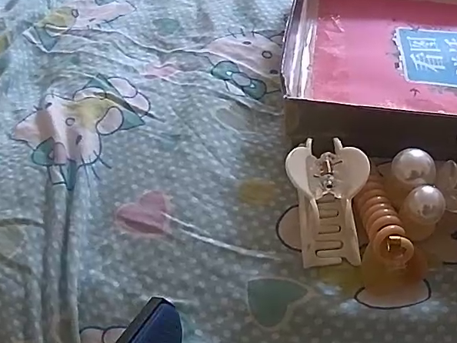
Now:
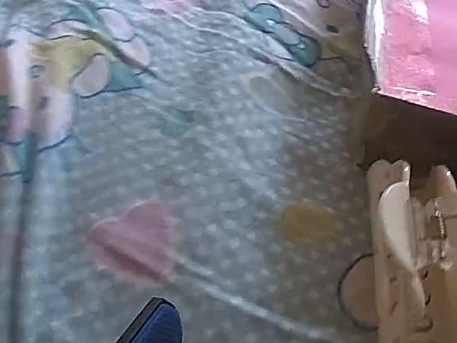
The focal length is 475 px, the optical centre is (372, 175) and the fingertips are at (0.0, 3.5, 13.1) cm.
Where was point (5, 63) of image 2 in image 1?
[47, 118]
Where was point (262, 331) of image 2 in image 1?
[227, 256]
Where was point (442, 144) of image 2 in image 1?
[341, 128]
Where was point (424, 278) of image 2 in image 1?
[319, 201]
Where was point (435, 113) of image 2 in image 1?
[333, 105]
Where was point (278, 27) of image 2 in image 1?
[235, 75]
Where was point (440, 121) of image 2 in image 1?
[338, 111]
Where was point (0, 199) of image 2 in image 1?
[52, 200]
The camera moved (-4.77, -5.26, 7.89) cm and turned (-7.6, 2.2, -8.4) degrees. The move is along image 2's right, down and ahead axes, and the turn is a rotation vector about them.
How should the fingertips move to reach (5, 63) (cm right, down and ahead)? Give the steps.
Same point in image 1: (47, 118)
Lens distortion: large, but it has little effect on this depth
With the camera's turn undone = (47, 118) rotated by (7.6, -2.2, 8.4) degrees = (26, -1)
Shift in y = -1 − 63 = -64 px
Pixels from centre = -1 − 175 = -176 px
Depth = (focal length × move down − pixels from centre × move ahead) ÷ shift = (475 × (-5.26) − (-176) × 7.89) ÷ (-64) = (-2498.5 − (-1388.64)) ÷ (-64) = -1109.86 ÷ (-64) = 17.3 cm
Right of the camera ≈ -17.7 cm
Down from the camera ≈ -5.4 cm
Offset = (right, down, depth) − fingertips = (-17.7, -5.4, 17.3) − (0.0, 3.5, 13.1) = (-17.7, -8.9, 4.2) cm
Between the fingers? no
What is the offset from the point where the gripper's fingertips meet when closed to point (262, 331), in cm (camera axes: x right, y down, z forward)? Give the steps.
Same point in image 1: (227, 256)
Lens distortion: large, but it has little effect on this depth
With the camera's turn undone = (227, 256) rotated by (7.6, -2.2, 8.4) degrees = (203, 170)
Shift in y = 170 − 331 = -161 px
Pixels from centre = 170 − 175 = -5 px
Depth = (focal length × move down − pixels from centre × move ahead) ÷ shift = (475 × (-5.26) − (-5) × 7.89) ÷ (-161) = (-2498.5 − (-39.45)) ÷ (-161) = -2459.05 ÷ (-161) = 15.3 cm
Right of the camera ≈ -3.8 cm
Down from the camera ≈ 5.3 cm
Offset = (right, down, depth) − fingertips = (-3.8, 5.3, 15.3) − (0.0, 3.5, 13.1) = (-3.8, 1.8, 2.2) cm
Between the fingers? no
